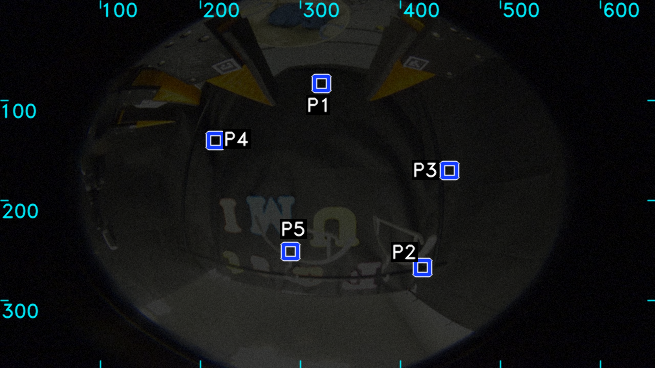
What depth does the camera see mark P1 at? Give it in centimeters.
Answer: 102.4
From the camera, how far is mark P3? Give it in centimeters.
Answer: 80.2
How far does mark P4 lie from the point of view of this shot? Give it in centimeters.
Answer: 108.3
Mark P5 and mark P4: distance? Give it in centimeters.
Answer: 117.1
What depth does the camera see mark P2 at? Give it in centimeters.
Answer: 40.0
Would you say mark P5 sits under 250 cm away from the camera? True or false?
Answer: true
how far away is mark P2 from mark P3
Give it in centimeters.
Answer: 71.2
